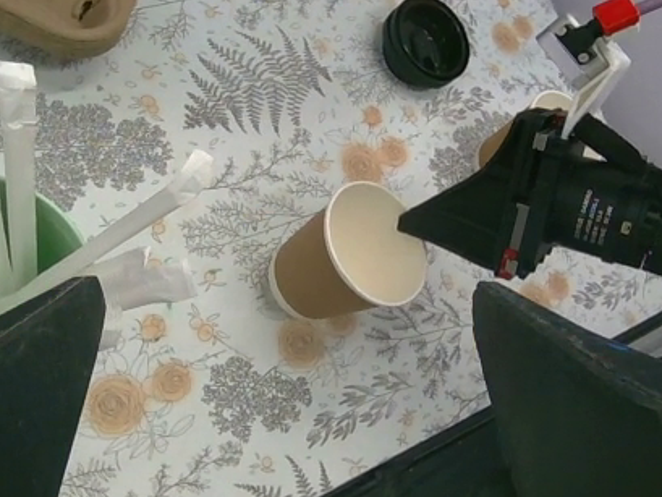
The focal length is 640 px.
nearest pick (the spot at column 415, row 233, the spot at column 534, row 5):
the spot at column 415, row 233
distance from the spot at column 651, row 242 to the spot at column 585, row 441:
295mm
estimated depth of the spot at column 361, row 382:
513mm
direct distance the spot at column 531, row 407–the spot at column 361, row 382:
404mm
closer to viewer the spot at column 277, row 492 vs the spot at column 531, row 407:
the spot at column 531, row 407
Euclidean distance the spot at column 534, row 5 to the spot at column 415, row 233:
466mm
